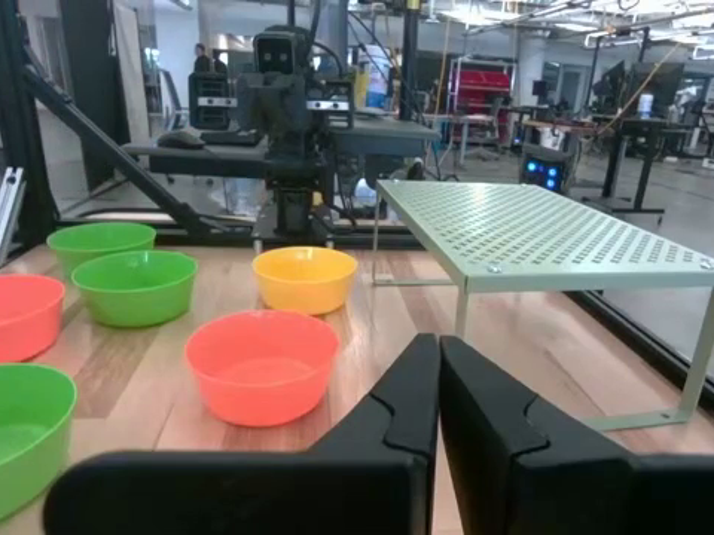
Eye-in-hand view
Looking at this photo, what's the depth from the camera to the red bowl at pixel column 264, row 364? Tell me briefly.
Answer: Somewhere near 439 mm.
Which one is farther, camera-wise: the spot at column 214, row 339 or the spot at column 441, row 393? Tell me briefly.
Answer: The spot at column 214, row 339 is more distant.
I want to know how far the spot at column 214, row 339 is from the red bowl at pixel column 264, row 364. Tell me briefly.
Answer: It comes to 52 mm.
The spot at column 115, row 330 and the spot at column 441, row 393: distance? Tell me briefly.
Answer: My estimate is 484 mm.
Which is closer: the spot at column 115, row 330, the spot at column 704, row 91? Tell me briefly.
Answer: Closer: the spot at column 115, row 330
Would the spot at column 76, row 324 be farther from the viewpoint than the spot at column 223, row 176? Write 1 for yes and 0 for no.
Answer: 0
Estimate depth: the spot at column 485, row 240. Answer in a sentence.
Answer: The camera is 382 mm from the spot at column 485, row 240.
